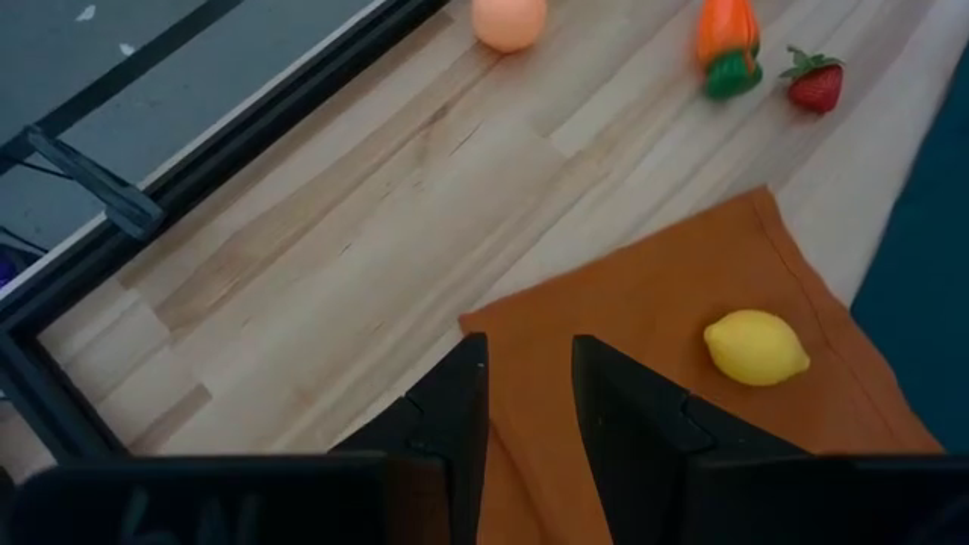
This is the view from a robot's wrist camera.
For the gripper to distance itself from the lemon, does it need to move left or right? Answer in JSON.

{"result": "left"}

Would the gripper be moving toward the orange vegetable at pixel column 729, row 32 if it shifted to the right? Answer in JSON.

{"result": true}

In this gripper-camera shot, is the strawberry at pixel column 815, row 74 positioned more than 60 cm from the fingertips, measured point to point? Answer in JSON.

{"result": false}

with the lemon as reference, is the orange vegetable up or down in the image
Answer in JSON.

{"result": "up"}

